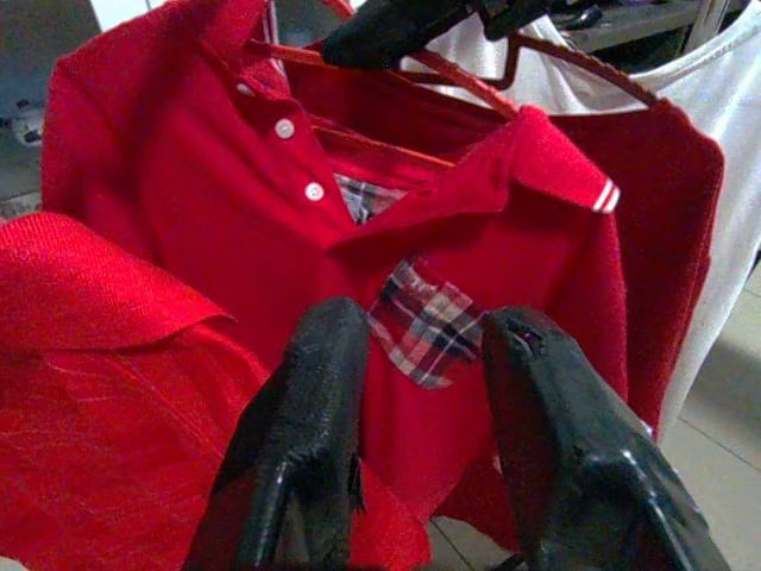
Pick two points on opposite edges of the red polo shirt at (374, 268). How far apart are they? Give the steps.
Physical size ≈ 42.7 cm
Edge pixels: (42, 184), (675, 344)
Size in the image = √((675 - 42)² + (344 - 184)²) = 653 px
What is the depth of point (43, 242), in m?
0.166
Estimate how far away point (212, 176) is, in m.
0.284
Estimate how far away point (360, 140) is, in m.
0.293
